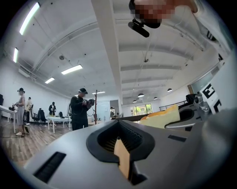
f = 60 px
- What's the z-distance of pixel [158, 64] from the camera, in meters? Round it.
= 3.2
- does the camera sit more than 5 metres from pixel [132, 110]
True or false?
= True
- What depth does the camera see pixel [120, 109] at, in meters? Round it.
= 5.6
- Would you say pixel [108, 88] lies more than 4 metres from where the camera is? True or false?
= True
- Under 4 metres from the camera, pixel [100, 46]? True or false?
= True
